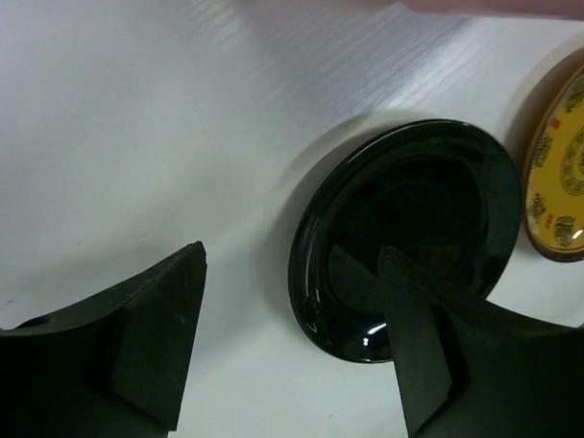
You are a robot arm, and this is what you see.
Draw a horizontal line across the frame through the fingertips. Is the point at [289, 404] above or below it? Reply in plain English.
The point at [289, 404] appears below the fingertips in the frame.

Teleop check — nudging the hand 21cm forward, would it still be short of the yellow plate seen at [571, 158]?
No

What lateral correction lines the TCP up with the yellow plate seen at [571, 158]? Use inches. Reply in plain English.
The TCP must translate sideways to align with the yellow plate seen at [571, 158], by 6.9in to the right.

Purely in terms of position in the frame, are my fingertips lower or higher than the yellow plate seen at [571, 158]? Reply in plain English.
The fingertips are lower in the frame.

